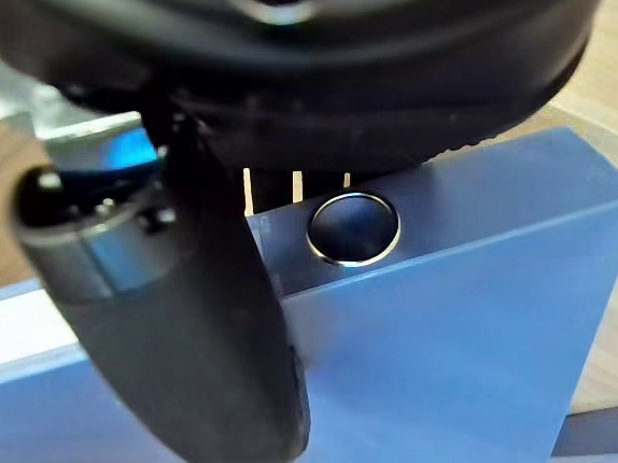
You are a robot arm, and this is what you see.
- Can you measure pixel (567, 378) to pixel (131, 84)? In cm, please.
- 16.5 cm
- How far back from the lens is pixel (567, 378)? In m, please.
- 0.121 m
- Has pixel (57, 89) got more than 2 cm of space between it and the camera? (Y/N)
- Y
